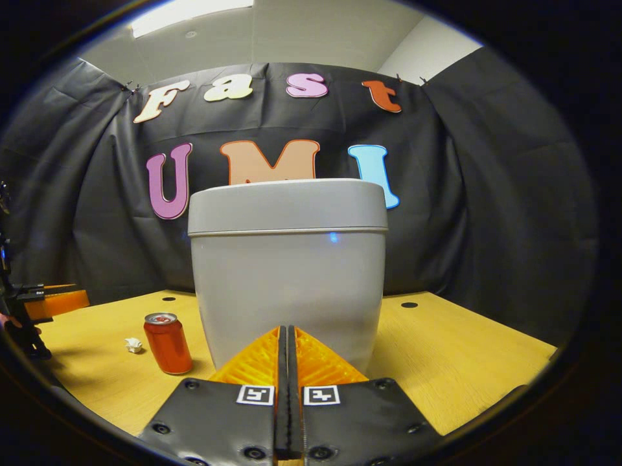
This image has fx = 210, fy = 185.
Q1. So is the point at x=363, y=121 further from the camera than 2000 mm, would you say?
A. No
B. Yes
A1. A

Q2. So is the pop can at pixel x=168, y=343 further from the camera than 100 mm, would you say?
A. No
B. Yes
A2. B

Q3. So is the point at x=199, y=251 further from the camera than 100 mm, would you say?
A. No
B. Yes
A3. B

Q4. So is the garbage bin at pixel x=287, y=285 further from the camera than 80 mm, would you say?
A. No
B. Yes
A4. B

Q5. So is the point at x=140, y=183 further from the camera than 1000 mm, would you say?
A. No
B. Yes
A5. A

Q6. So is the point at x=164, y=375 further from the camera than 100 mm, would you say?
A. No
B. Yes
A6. B

